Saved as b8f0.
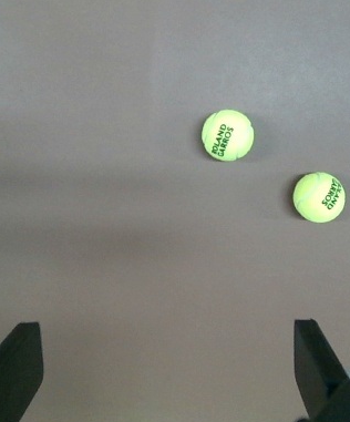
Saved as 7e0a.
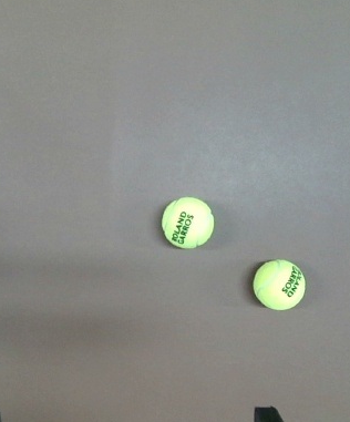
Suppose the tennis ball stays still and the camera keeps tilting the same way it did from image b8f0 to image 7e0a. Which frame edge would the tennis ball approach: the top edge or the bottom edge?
The bottom edge.
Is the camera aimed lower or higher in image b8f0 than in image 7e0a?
Lower.
